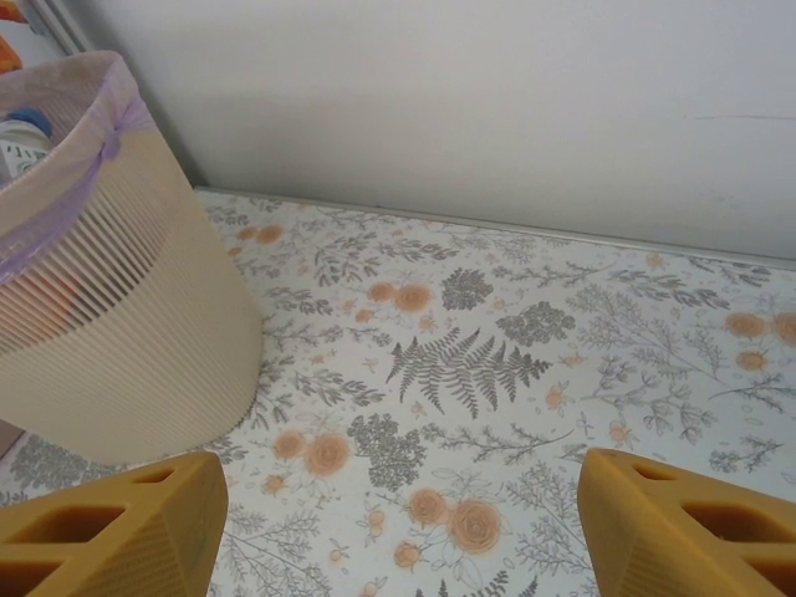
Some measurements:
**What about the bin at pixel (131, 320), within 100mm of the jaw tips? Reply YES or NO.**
NO

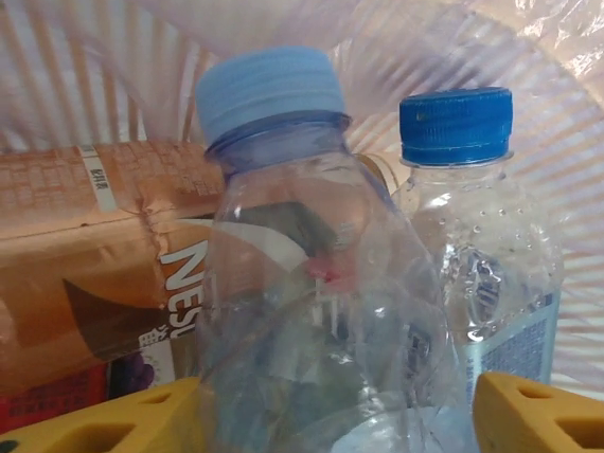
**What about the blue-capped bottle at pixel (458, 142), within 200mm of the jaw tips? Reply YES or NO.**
YES

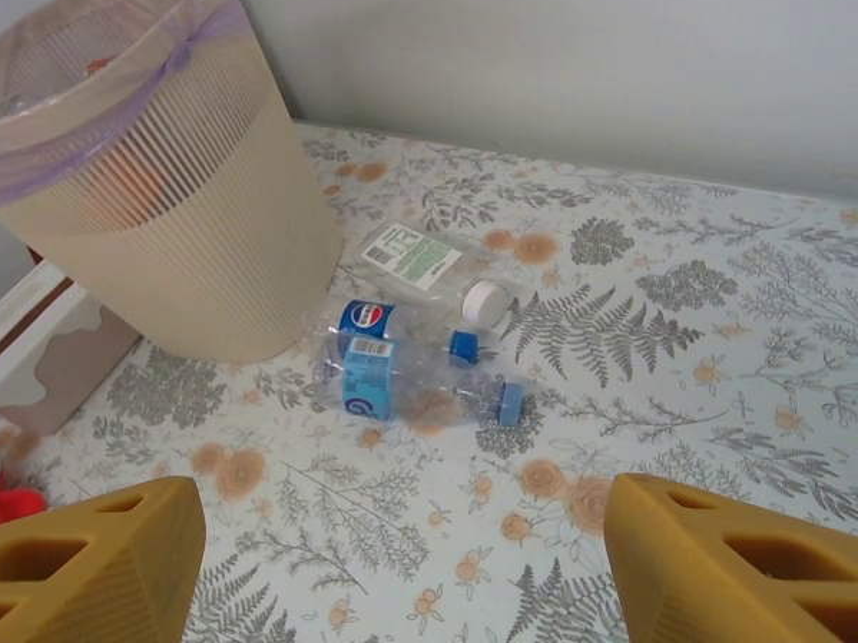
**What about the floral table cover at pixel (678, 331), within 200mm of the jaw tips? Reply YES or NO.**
NO

